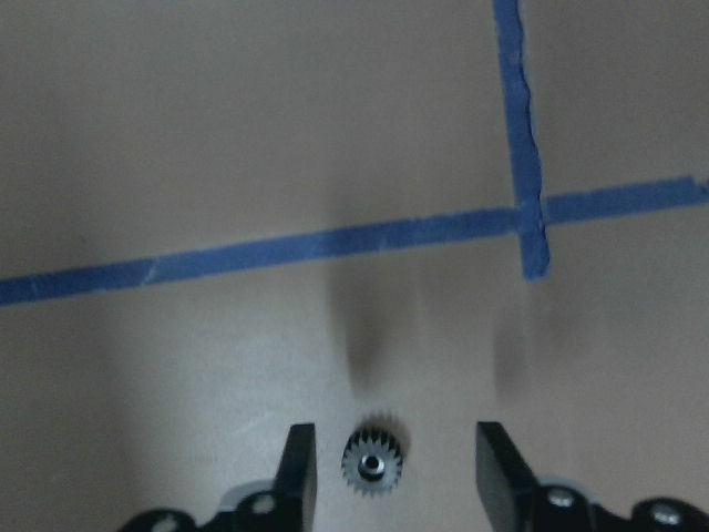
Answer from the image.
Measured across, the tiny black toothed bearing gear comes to 2.2 centimetres.
